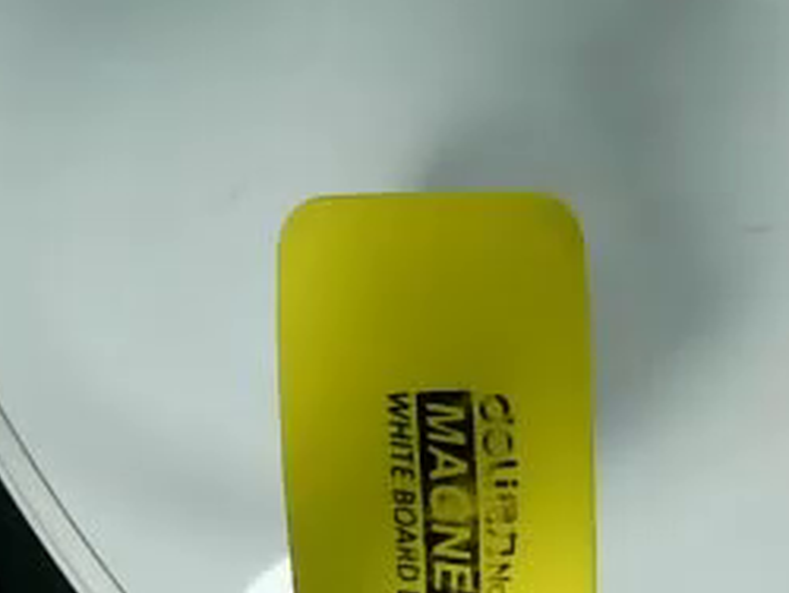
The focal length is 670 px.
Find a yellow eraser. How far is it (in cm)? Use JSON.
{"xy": [437, 351], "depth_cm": 9.3}
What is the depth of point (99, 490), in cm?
20.4
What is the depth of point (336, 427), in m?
0.09
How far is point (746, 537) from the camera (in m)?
0.20
